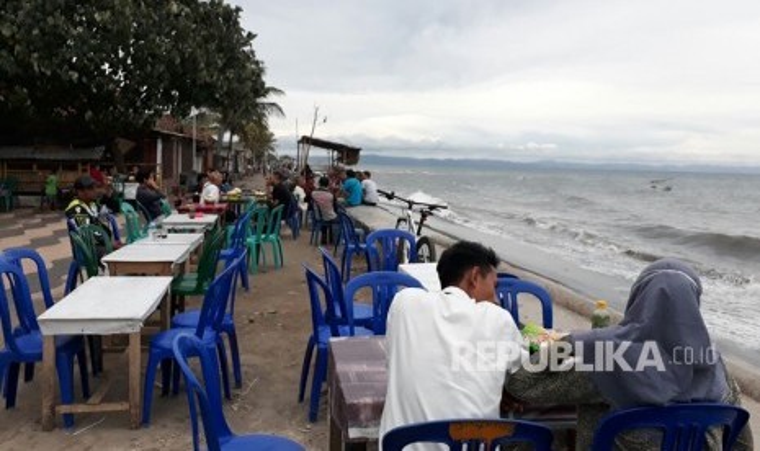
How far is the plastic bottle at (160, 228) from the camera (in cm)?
756.2
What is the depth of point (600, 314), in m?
3.259
